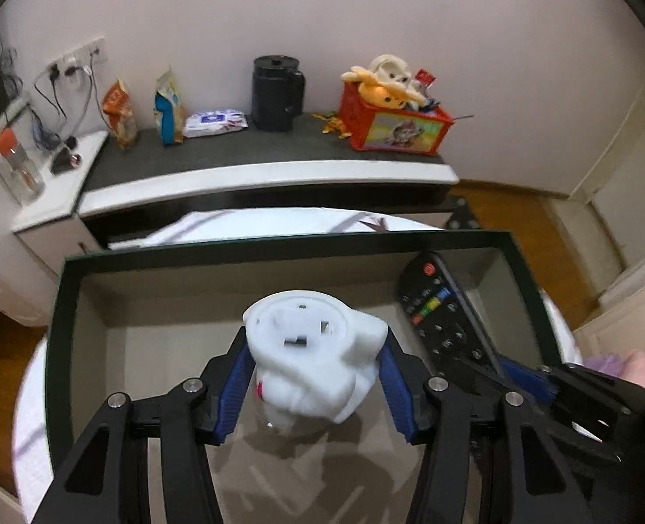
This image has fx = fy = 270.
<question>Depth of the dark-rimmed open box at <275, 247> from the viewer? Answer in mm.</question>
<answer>Around 126 mm.</answer>
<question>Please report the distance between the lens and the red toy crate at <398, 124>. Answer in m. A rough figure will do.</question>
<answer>It's 0.72 m away.</answer>
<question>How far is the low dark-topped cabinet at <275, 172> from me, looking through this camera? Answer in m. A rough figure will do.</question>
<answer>The depth is 0.67 m.</answer>
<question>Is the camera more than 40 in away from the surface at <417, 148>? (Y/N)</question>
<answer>N</answer>
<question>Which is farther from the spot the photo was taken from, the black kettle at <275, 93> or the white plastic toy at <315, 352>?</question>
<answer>My answer is the black kettle.</answer>
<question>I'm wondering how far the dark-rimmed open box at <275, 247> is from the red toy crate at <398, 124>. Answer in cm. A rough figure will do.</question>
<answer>That's roughly 76 cm.</answer>
